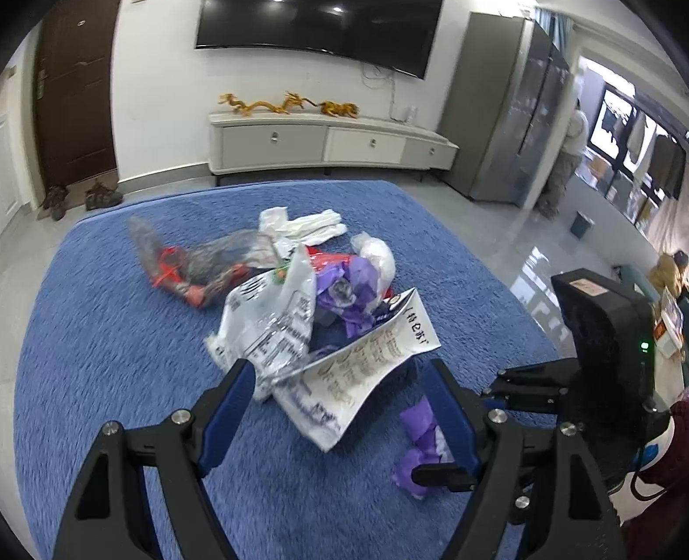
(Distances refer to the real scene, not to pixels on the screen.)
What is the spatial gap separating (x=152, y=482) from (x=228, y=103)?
60.52 inches

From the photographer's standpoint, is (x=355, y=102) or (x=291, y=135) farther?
(x=355, y=102)

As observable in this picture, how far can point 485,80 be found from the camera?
57.02 inches

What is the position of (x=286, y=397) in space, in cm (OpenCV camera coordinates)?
(-3.2, 6.4, 13.5)

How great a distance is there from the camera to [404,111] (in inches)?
69.39

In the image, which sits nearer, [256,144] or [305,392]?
[305,392]

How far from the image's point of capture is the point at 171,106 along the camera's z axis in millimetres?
1027

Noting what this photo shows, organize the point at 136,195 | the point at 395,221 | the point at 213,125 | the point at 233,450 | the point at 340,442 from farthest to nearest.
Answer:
the point at 136,195, the point at 213,125, the point at 395,221, the point at 340,442, the point at 233,450

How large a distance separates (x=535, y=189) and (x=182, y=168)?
320.3 cm

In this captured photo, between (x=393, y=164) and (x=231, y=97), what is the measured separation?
45.52 inches

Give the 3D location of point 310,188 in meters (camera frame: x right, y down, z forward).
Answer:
(-0.056, -0.151, 0.425)

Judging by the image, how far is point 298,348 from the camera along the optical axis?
18.8cm

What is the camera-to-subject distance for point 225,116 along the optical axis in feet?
3.638

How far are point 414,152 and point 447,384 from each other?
1969 millimetres

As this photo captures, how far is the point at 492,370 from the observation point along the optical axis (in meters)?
0.228

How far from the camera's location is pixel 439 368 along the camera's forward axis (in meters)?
0.101

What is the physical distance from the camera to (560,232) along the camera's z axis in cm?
227.6

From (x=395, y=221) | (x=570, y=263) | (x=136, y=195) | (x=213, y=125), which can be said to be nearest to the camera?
(x=395, y=221)

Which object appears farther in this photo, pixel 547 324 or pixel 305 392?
pixel 547 324

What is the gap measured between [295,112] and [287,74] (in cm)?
26.3

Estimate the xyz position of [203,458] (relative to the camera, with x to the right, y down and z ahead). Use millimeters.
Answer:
(-40, 50, 56)

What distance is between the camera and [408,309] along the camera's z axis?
0.202 metres

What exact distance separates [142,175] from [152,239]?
1545mm
